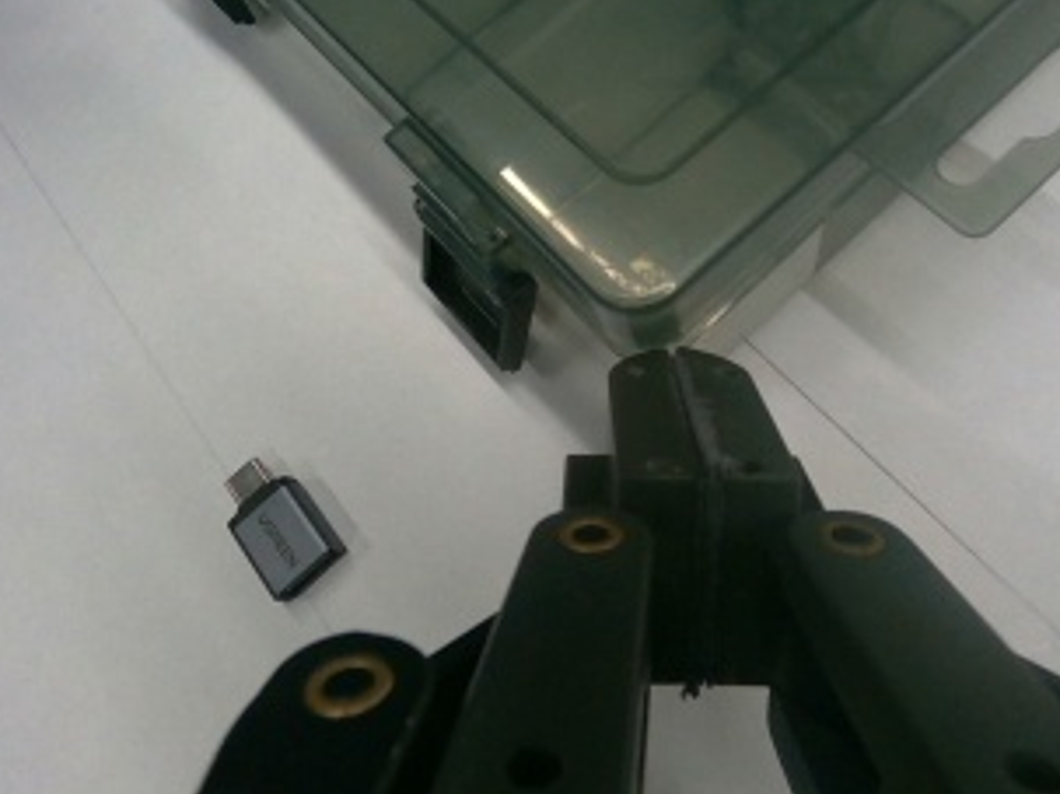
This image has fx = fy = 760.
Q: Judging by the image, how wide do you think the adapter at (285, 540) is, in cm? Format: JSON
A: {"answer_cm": 1.5}
